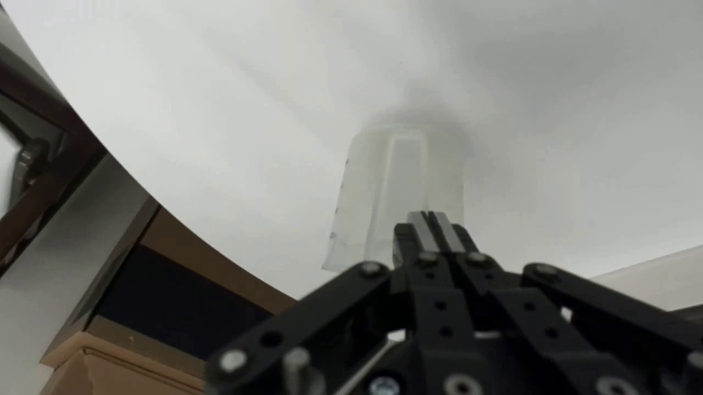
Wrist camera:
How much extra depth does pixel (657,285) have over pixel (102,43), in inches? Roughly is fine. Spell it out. three inches
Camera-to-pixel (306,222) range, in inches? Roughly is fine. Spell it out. fourteen inches
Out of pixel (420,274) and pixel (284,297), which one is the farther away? pixel (284,297)
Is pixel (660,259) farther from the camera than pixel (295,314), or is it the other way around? pixel (660,259)
